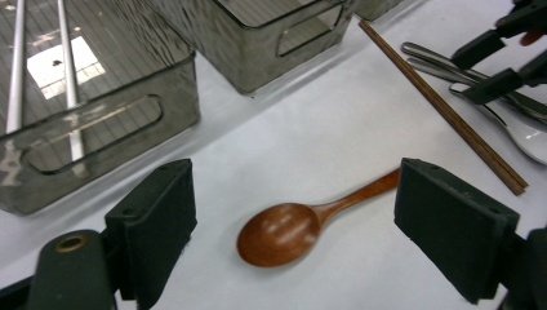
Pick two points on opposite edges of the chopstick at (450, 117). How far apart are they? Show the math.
Physical span ≈ 23.1 cm
Edge pixels: (367, 34), (524, 192)
Span in the image = √((524 − 367)² + (192 − 34)²) = 223 px
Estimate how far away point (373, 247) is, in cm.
21.9
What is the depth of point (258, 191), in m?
0.228
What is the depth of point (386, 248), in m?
0.219
